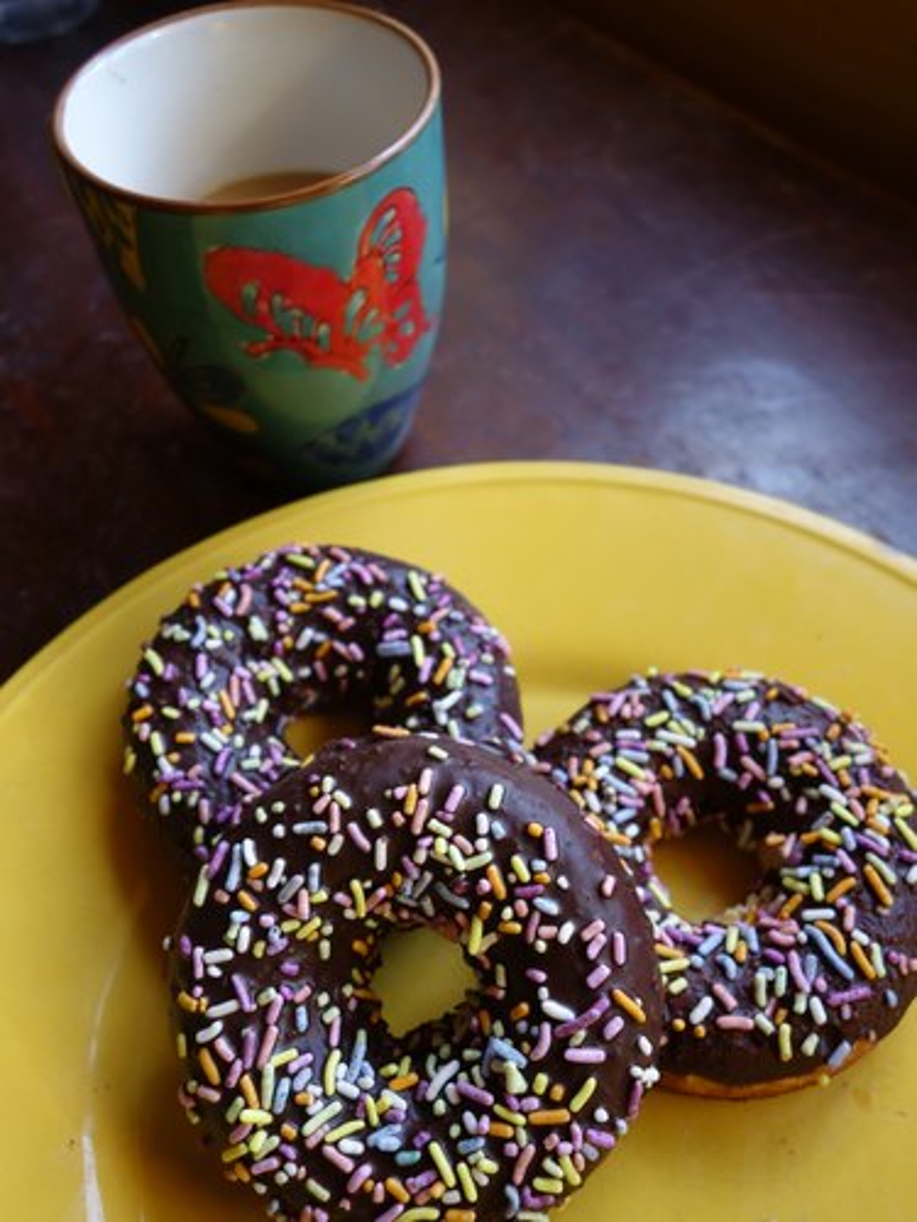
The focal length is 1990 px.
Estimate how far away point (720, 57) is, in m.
0.59
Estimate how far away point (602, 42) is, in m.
0.63
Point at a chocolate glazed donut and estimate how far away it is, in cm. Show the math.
Position in the image: (304, 668)
Edge pixels: (128, 731), (485, 619)
Size in the image = sqrt((485 - 128)^2 + (731 - 619)^2) = 374 px
Physical size: about 8.2 cm
Distance from the camera = focal length * physical size / size in the image = 1990 * 8.2 / 374 = 43.6 cm
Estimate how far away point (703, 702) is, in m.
0.43
